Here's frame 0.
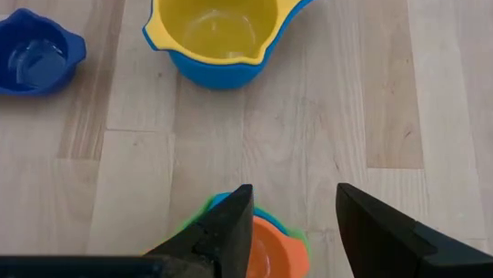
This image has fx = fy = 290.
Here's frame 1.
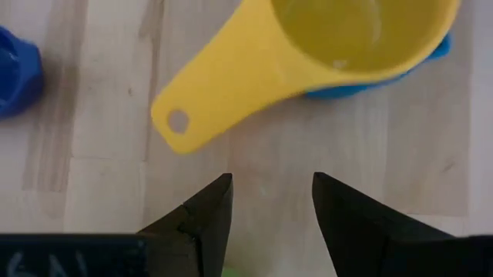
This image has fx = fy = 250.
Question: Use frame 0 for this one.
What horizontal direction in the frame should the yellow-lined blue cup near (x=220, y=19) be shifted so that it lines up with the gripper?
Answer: right

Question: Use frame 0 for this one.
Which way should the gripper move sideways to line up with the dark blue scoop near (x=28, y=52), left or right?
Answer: left

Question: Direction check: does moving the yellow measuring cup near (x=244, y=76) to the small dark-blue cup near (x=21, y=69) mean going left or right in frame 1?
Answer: left

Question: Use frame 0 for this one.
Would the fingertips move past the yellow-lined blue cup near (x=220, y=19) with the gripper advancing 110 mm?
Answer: no

